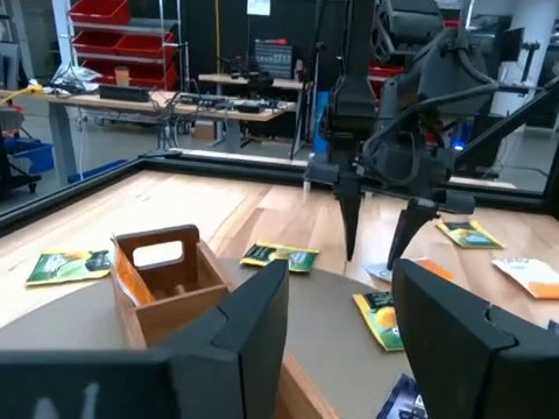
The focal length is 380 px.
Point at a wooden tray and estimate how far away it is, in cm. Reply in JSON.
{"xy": [182, 283], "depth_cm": 33.7}
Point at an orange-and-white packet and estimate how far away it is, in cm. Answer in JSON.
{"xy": [529, 271], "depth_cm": 43.2}
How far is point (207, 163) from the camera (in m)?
0.71
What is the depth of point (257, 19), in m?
3.89
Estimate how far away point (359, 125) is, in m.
0.60
